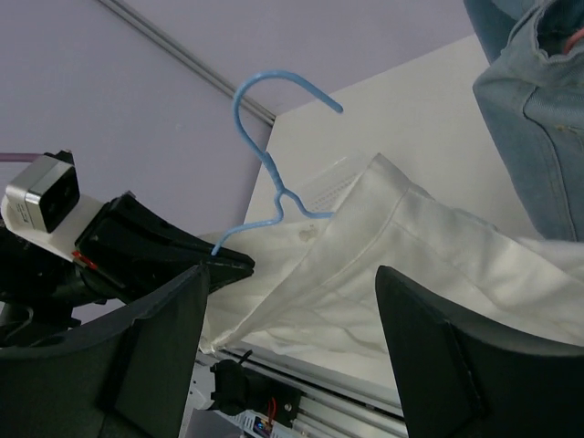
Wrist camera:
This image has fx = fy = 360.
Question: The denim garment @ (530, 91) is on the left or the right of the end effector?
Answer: It's right for the denim garment @ (530, 91).

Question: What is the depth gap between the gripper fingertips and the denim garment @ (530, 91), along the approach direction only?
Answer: 15.5 cm along the approach axis.

